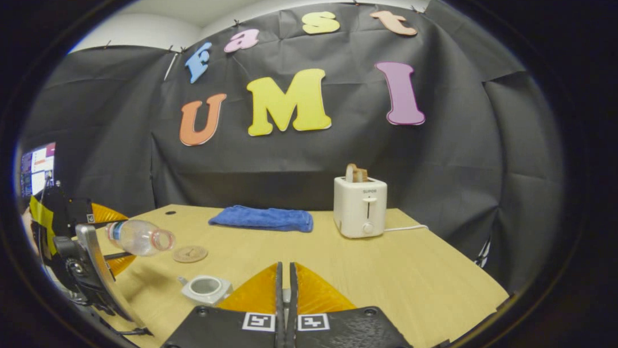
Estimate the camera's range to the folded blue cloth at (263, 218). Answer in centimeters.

Around 58.8 cm.

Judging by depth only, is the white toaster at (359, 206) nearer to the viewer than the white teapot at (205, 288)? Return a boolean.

False

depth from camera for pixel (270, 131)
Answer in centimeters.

Around 73.7 cm.

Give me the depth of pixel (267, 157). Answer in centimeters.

Around 73.3 cm.

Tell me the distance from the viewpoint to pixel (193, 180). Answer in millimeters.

Around 815 mm.

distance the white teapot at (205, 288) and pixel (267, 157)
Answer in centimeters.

Around 61.2 cm.

